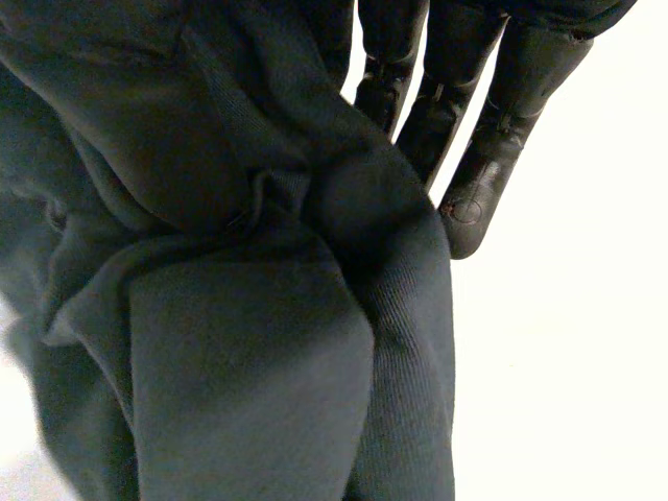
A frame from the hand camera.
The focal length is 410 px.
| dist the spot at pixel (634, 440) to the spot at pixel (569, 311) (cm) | 14.4 |
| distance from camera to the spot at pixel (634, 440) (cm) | 42.9 |
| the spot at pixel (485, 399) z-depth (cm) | 49.4 |
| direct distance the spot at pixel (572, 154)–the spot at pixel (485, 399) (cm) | 30.7 |
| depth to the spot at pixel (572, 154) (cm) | 47.6 |
